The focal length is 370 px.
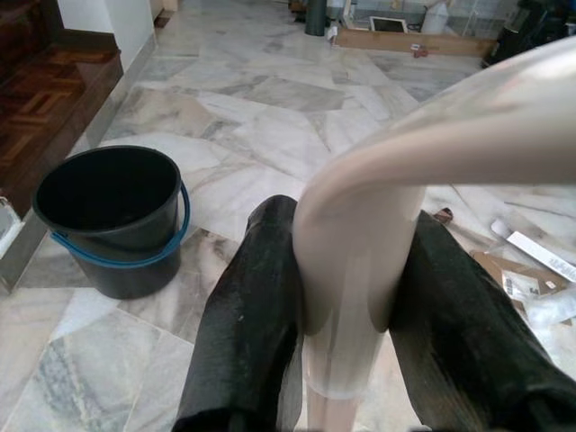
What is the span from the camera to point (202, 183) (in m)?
1.217

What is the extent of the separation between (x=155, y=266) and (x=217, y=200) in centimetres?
39.7

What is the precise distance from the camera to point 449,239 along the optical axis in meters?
0.073

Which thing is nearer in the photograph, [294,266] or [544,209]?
[294,266]

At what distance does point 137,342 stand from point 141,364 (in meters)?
0.053

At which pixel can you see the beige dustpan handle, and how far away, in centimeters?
[360,244], 6.1 centimeters

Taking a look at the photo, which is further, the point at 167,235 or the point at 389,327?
the point at 167,235

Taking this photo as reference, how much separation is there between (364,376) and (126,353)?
81.9cm

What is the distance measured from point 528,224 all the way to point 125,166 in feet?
4.106

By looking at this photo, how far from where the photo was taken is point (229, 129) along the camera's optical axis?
147.9 cm

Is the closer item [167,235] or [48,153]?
[167,235]

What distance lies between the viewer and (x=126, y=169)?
0.893m

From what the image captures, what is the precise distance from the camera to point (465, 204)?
124.9 cm

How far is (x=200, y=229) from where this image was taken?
106.5 cm

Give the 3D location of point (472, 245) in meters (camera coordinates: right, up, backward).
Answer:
(0.567, -0.107, -1.111)

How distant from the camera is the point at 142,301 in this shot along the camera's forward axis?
876 mm

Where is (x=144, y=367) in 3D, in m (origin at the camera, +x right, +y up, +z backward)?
(-0.307, -0.334, -0.765)

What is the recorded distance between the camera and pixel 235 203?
115.7cm
